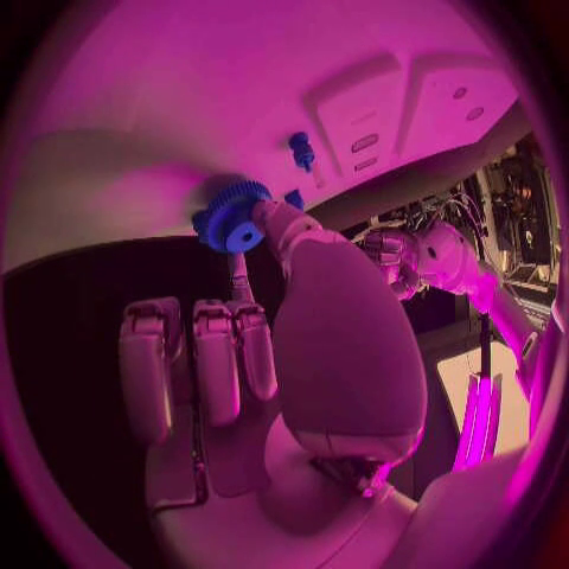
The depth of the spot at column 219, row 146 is 7.6 centimeters.
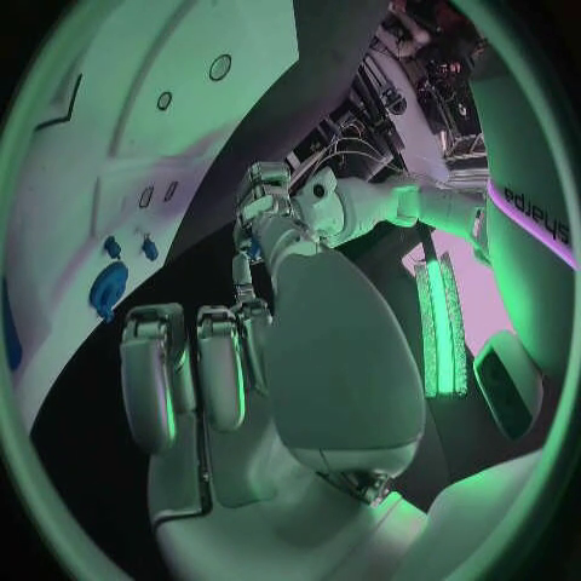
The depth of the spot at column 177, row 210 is 20.7 centimeters.
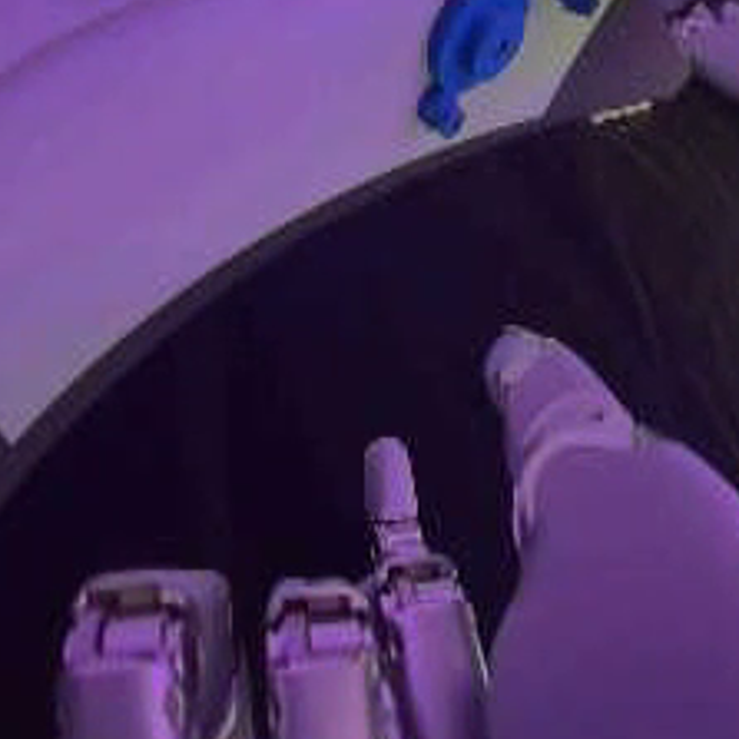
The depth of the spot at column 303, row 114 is 19.3 centimeters.
